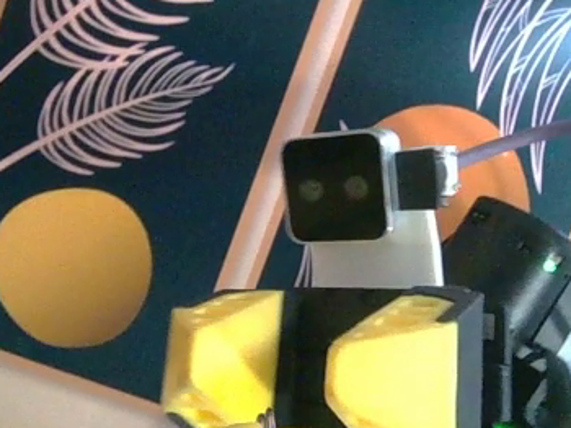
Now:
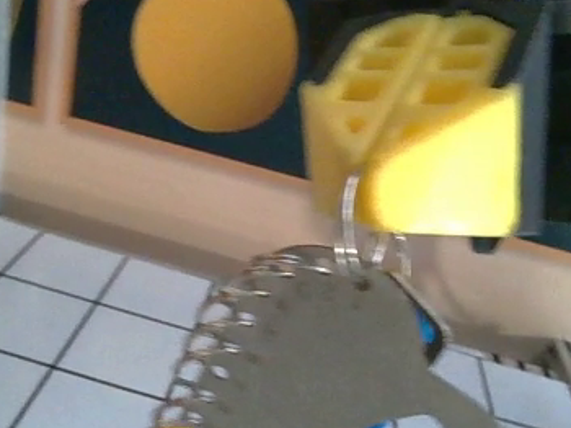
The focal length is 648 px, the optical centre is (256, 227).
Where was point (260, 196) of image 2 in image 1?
[101, 417]
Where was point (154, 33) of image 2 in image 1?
[12, 244]
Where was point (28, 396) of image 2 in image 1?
out of view
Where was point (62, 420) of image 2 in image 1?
out of view
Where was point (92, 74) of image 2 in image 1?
out of view
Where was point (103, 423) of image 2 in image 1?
out of view
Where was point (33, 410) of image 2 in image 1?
out of view
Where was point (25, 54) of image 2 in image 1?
out of view
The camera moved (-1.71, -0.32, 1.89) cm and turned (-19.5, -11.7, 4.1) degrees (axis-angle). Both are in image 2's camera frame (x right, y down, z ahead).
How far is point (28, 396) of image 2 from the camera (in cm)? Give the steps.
Match in image 1: out of view, so can't triangulate
Depth by eye ~ 51.1 cm
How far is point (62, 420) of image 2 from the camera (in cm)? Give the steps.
Match in image 1: out of view, so can't triangulate
Depth by eye ~ 49.8 cm
